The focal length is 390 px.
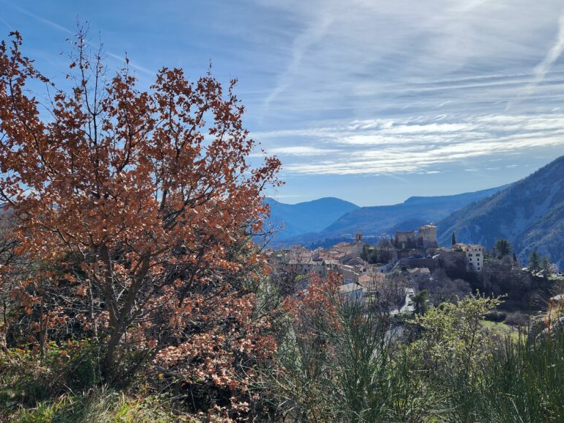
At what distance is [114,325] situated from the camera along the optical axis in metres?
6.12

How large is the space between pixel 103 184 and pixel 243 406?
219 inches

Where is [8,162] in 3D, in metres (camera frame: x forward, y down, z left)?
(4.30, -0.51, 2.83)

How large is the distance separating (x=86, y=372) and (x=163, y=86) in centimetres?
440

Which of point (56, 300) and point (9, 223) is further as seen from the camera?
point (9, 223)

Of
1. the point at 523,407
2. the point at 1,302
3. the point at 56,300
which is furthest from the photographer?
the point at 1,302

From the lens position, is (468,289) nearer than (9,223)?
No

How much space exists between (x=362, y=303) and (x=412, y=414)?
1.46 meters

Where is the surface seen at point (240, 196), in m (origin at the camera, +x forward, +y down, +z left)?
(5.13, -0.20, 0.53)

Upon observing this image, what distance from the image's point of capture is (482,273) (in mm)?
62591

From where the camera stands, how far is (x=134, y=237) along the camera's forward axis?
4.92 m

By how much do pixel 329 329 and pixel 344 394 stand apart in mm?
818

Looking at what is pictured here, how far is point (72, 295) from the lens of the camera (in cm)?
838

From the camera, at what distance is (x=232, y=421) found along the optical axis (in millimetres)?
6728

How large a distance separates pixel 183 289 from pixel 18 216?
8.40ft

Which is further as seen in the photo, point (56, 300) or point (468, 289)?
point (468, 289)

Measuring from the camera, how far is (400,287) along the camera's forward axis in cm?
2855

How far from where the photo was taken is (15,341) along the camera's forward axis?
7.41 metres

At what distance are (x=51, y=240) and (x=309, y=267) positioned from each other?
4297 cm

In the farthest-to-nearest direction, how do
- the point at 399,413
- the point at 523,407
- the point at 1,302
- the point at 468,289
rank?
the point at 468,289, the point at 1,302, the point at 399,413, the point at 523,407

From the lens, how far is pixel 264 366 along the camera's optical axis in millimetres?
7211

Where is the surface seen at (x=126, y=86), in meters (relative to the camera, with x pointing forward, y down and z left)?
(4.90, -1.51, 1.87)

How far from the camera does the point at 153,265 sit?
17.8 ft
